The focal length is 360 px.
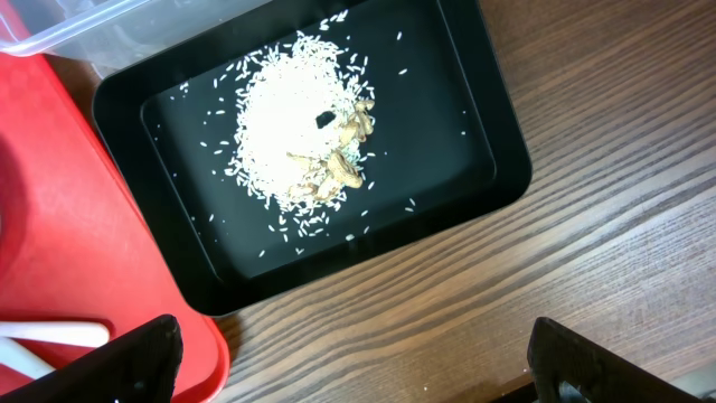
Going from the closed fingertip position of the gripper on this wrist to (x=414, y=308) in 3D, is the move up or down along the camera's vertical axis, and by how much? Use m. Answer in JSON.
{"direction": "down", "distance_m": 0.057}

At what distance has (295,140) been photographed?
0.281m

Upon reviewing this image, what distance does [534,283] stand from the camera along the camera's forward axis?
0.997 feet

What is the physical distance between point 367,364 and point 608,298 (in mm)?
213

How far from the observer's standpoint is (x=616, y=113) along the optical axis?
11.09 inches

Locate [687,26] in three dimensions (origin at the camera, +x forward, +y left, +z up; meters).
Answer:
(0.272, -0.251, 0.131)

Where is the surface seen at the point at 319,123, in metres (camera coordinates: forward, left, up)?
(0.277, 0.027, 0.059)

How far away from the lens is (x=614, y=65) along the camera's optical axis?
0.276 m

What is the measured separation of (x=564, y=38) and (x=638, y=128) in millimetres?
92

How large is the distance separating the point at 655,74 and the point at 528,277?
0.184 meters

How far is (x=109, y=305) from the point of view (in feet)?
1.014

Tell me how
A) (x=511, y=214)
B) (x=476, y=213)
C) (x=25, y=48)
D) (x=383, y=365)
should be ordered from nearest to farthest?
(x=25, y=48) < (x=476, y=213) < (x=511, y=214) < (x=383, y=365)

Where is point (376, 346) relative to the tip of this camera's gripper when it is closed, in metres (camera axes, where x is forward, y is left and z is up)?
(0.220, -0.019, -0.092)

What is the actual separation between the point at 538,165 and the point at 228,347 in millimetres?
302

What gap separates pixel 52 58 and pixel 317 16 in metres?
0.210

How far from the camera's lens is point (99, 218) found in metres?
0.298

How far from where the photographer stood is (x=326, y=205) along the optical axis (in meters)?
0.292

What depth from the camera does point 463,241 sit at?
29.9 centimetres

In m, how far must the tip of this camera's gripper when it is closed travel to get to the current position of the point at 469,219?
0.194

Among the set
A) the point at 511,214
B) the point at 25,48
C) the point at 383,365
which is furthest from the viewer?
the point at 383,365

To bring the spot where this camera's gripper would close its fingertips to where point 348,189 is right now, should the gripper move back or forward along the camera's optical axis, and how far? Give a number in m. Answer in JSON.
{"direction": "forward", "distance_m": 0.195}

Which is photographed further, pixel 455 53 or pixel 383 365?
pixel 383 365

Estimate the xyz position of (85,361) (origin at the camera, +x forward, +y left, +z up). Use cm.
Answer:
(6.7, 5.0, -3.0)

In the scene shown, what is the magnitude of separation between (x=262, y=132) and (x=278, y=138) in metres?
0.013

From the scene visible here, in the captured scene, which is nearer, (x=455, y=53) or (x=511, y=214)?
(x=455, y=53)

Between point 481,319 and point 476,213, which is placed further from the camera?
point 481,319

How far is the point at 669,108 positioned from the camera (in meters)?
0.281
